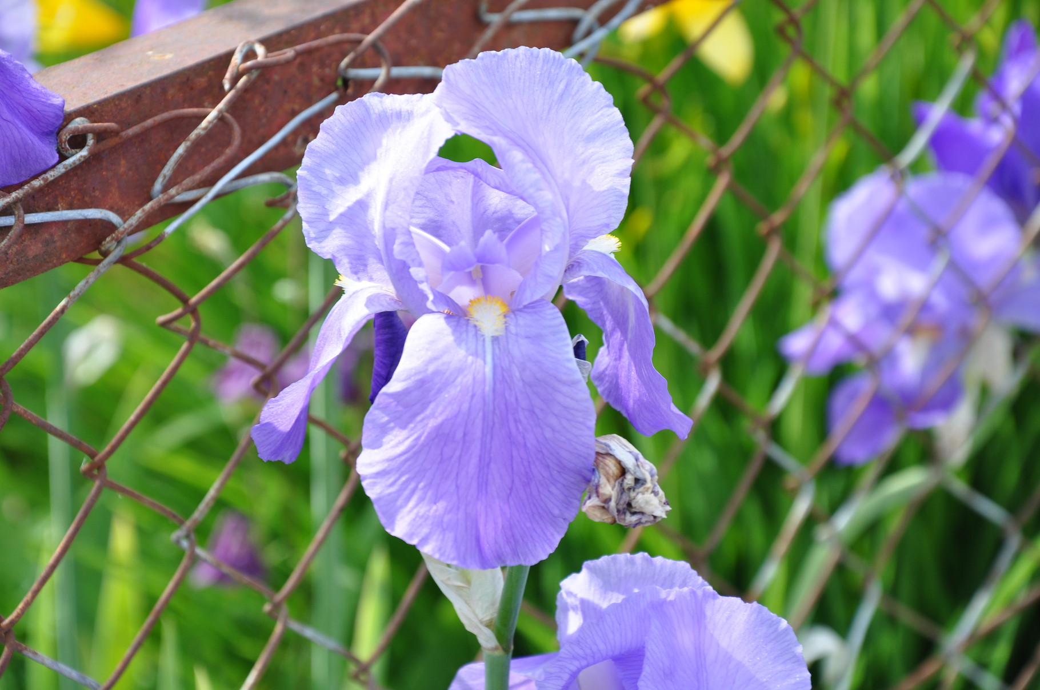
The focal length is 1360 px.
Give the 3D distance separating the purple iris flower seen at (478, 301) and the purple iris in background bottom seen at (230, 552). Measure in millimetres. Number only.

463

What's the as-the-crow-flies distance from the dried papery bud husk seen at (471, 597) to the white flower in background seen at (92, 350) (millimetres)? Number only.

461

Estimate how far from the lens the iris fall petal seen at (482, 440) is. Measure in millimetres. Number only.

261

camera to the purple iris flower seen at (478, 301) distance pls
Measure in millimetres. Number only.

281

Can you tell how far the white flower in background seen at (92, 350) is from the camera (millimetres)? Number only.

700

